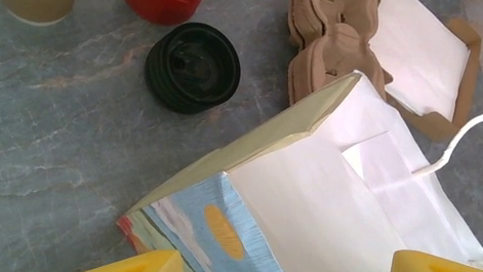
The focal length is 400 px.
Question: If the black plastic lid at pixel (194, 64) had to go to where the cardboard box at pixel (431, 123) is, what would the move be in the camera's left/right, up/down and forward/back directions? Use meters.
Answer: Right by 0.318 m / down by 0.065 m / forward by 0.177 m

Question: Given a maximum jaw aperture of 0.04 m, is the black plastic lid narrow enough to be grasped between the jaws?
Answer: No

